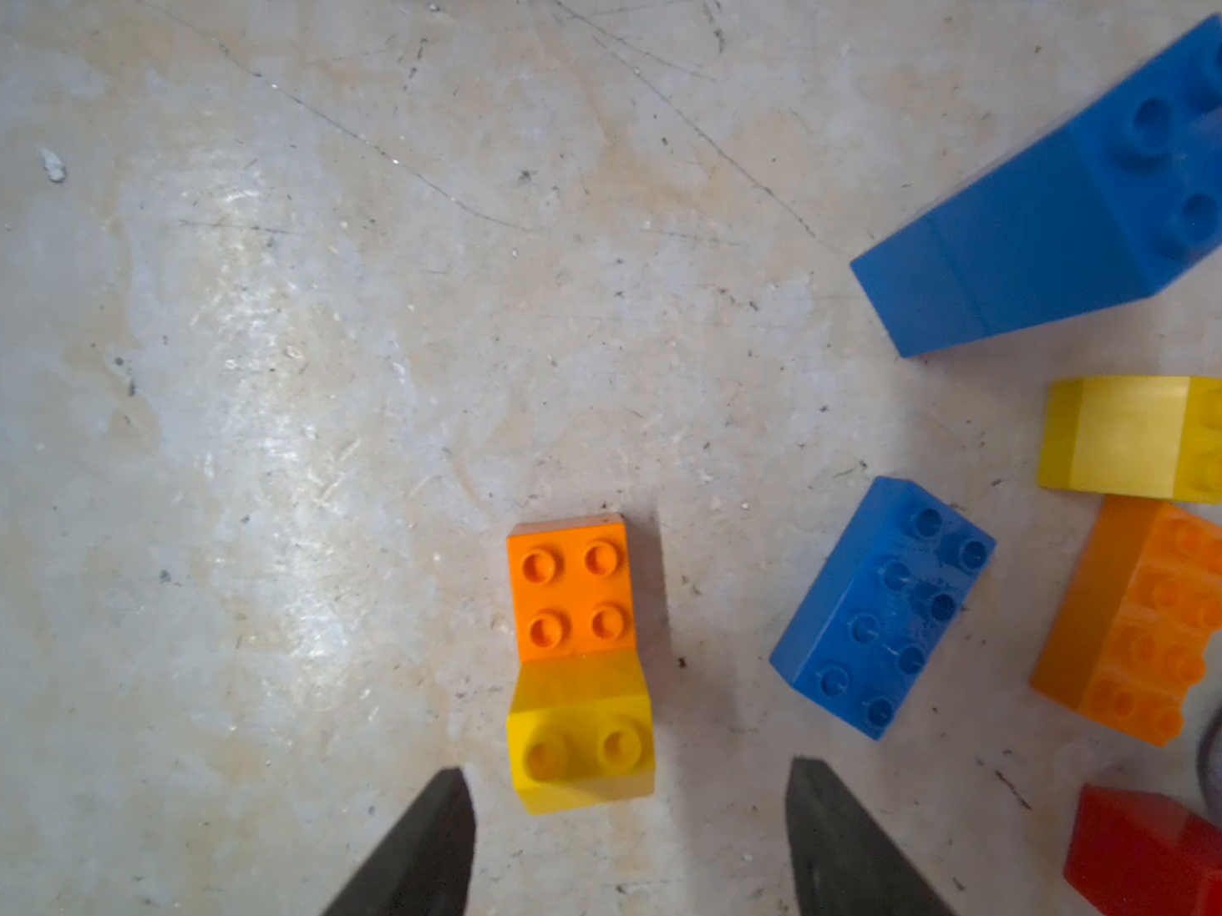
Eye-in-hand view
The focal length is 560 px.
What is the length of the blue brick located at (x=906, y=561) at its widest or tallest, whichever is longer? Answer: Roughly 6.3 cm.
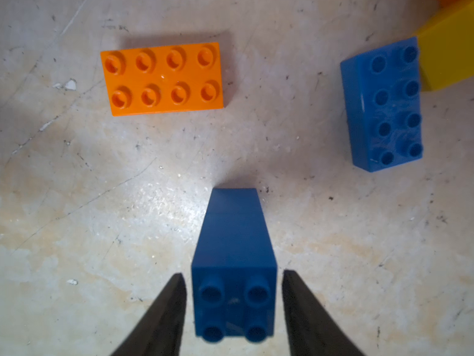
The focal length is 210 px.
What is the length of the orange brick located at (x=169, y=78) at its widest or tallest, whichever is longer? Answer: Roughly 6.4 cm.
